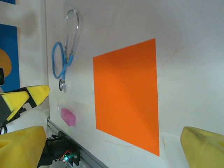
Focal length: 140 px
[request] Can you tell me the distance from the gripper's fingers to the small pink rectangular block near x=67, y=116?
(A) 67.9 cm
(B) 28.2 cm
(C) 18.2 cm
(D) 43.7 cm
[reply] (D) 43.7 cm
